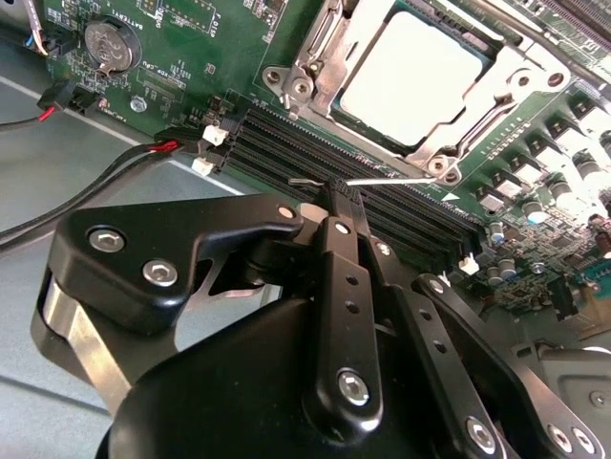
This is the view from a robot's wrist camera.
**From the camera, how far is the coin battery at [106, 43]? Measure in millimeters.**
Around 155 millimeters.

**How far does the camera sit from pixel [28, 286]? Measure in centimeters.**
Around 13.2 centimeters.

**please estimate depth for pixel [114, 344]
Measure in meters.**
Around 0.067 meters.

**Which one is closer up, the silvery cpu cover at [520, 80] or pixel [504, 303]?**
The silvery cpu cover at [520, 80].

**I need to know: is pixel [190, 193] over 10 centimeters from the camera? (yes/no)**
Yes.

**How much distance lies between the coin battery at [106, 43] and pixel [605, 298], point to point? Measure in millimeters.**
Around 275 millimeters.

